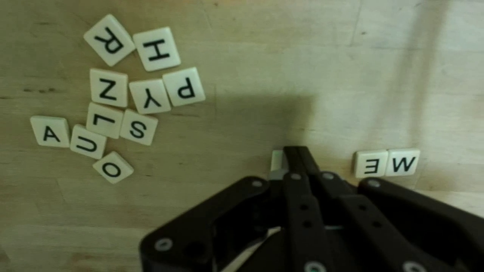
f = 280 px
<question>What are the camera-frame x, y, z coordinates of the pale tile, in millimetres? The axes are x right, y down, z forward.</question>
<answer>(21, 15, 177)</answer>
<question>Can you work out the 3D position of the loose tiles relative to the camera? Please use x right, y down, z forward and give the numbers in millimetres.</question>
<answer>(-79, -10, 158)</answer>
